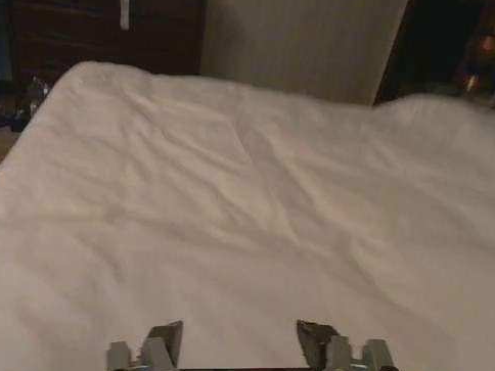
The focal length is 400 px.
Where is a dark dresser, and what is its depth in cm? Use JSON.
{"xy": [64, 29], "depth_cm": 240.4}
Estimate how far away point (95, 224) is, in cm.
48.2
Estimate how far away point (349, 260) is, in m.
0.51
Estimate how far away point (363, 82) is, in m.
3.36
